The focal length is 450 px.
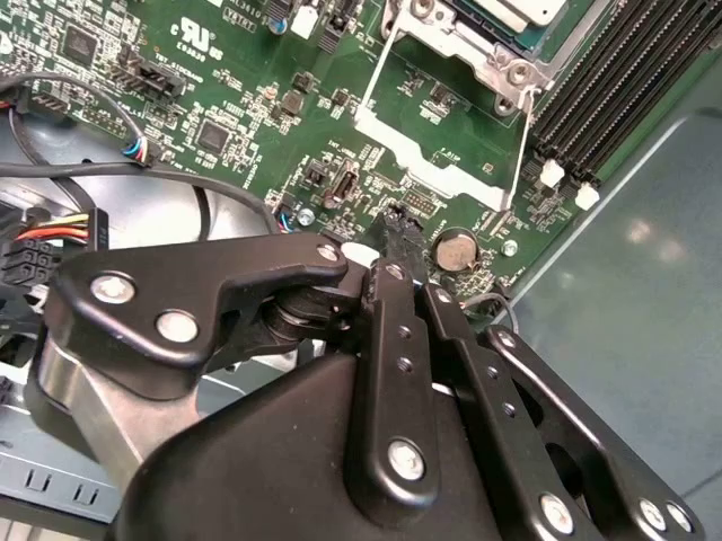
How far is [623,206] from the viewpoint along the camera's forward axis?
192 millimetres

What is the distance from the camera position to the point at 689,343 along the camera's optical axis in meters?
0.141

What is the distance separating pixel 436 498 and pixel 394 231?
3.91 inches

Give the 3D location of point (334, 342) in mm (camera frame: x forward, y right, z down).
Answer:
(116, -7, 19)

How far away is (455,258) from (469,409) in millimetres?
135

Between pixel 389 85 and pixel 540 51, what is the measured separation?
61mm

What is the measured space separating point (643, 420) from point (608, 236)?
82mm

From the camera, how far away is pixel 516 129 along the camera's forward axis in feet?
0.627

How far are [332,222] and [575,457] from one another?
5.69 inches

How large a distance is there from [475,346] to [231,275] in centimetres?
5.7

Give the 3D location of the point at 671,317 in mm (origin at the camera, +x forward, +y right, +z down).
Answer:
(150, 106, 17)

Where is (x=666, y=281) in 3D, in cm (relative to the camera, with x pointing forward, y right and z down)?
(15.7, 10.9, 0.5)

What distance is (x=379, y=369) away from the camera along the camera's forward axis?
0.262ft

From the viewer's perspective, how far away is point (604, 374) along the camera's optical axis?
164 millimetres

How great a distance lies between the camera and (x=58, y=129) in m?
0.201

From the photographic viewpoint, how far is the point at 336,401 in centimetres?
7.7

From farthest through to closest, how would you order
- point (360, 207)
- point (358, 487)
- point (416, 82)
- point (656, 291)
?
point (360, 207)
point (416, 82)
point (656, 291)
point (358, 487)

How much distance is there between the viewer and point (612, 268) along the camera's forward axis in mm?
183

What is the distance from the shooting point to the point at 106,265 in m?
0.073

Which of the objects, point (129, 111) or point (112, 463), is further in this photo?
point (129, 111)

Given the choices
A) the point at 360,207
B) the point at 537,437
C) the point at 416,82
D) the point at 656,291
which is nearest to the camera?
the point at 537,437

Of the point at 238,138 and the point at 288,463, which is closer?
the point at 288,463

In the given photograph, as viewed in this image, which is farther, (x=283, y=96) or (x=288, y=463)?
(x=283, y=96)
